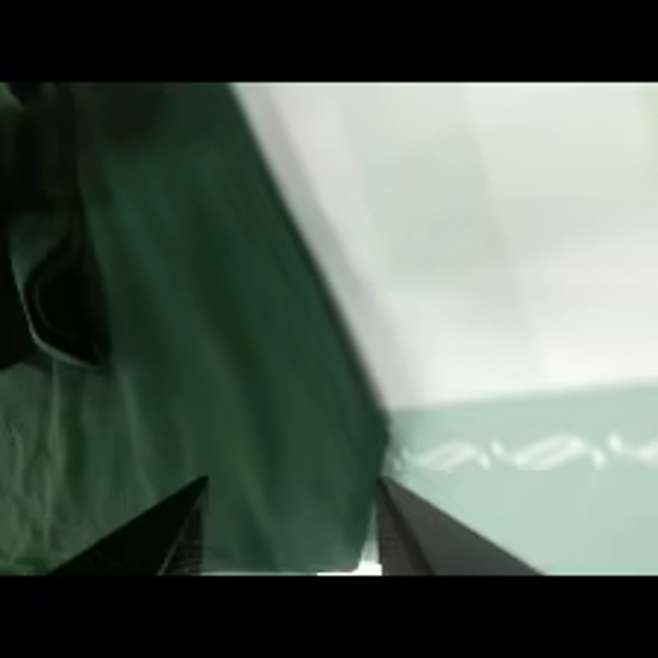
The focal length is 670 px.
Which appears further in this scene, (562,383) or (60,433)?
(60,433)

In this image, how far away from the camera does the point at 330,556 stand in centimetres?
30.2

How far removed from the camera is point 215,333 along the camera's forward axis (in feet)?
0.987

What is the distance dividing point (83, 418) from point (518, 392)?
0.282m

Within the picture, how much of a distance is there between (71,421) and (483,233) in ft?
0.995

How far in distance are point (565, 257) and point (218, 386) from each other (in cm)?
17.2

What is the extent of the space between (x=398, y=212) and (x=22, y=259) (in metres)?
0.232

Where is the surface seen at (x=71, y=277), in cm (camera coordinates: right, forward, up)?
(-11.6, 36.7, 4.8)

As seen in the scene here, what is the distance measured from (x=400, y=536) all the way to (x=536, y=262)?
0.284ft

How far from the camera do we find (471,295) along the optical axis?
20.9cm

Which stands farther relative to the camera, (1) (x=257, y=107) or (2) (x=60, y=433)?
(2) (x=60, y=433)

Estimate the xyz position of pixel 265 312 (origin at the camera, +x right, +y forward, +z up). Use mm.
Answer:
(-8, 275, 22)

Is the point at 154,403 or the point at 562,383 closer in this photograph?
the point at 562,383

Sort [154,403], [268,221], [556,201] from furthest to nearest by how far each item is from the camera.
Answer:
[154,403] > [268,221] > [556,201]

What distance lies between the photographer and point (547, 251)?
0.188m

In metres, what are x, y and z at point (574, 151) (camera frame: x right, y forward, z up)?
(0.075, 0.176, 0.056)

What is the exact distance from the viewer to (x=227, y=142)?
0.256 meters

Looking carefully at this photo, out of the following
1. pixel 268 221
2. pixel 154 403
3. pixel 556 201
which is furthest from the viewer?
pixel 154 403

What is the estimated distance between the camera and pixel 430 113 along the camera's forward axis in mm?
199

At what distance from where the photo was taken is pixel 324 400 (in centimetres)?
27.0

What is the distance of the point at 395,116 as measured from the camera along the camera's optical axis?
0.677 ft

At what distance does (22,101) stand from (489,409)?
275mm

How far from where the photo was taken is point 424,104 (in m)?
0.199
